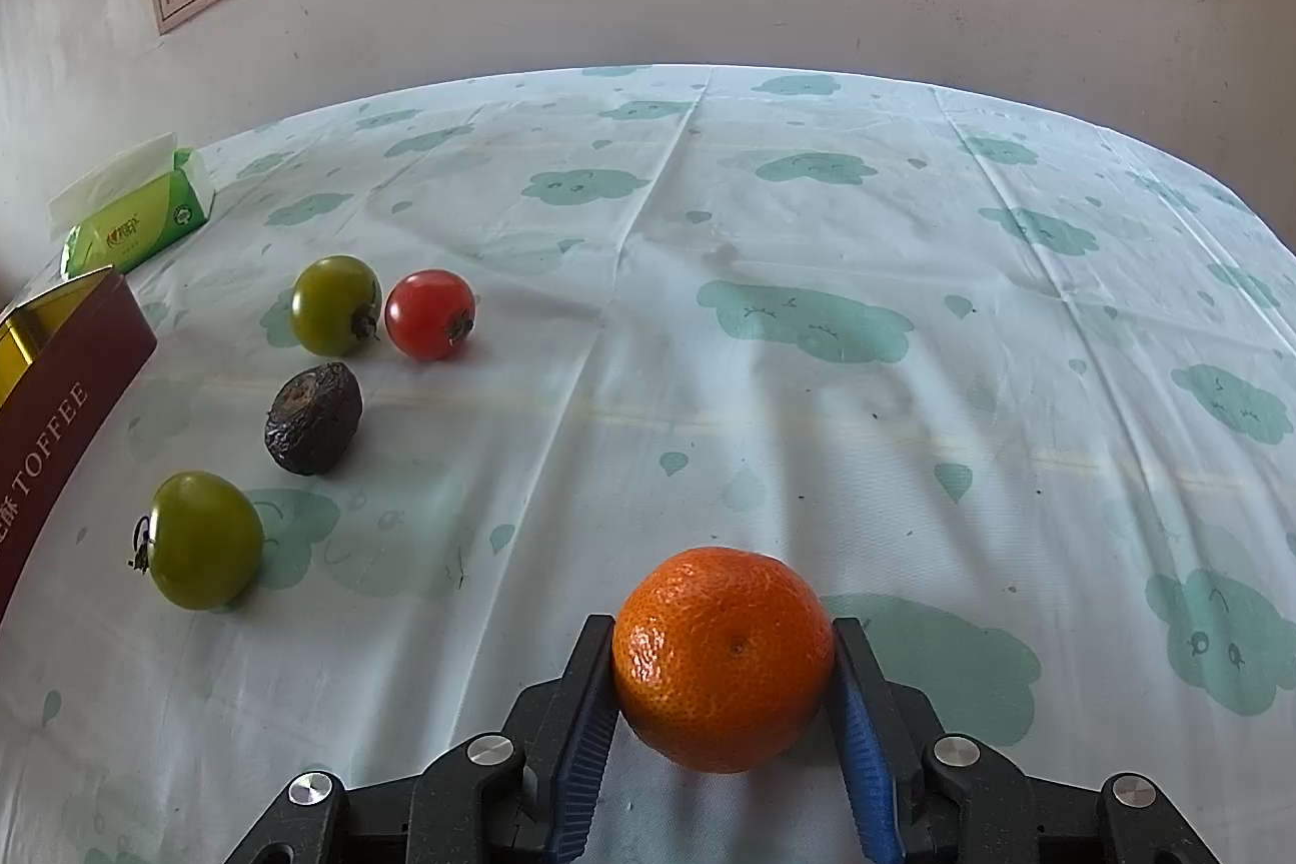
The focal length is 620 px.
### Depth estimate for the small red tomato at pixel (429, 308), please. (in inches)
6.9 in

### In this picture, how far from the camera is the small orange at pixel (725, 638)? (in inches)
3.8 in

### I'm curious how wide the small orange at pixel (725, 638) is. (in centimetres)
3.7 cm

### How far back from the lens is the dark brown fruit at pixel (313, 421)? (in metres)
0.146 m

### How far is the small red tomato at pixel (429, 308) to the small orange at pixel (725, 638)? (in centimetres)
14.5 cm

